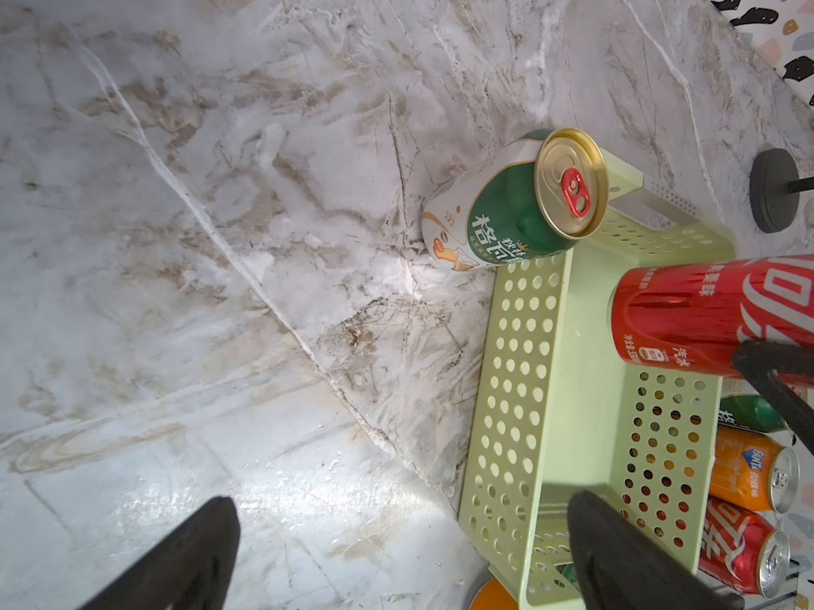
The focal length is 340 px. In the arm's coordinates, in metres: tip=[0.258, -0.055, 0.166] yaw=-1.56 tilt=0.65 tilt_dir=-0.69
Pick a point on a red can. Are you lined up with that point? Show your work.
Red can: at (744, 311)
Going straight down, the gripper lands at: (304, 400)
Error right in the picture: about 0.183 m
Error up in the picture: about 0.054 m
Picture right, in the arm's axes = (cos(yaw), sin(yaw)) = (cos(-1.56), sin(-1.56)) = (0.011, -1.000)
Picture up, in the arm's axes = (-sin(yaw), cos(yaw)) = (1.000, 0.011)
Move = error right * picture right + error up * picture up = 0.183 * (0.011, -1.000) + 0.054 * (1.000, 0.011) = (0.056, -0.182) m
New position = tip + move = (0.258, -0.055) + (0.056, -0.182) = (0.314, -0.237) m
Length of the move = sqrt(0.056^2 + (-0.182)^2) = 0.190 m
Lined up (within 0.02 m)? 0.190 >= 0.02, so no
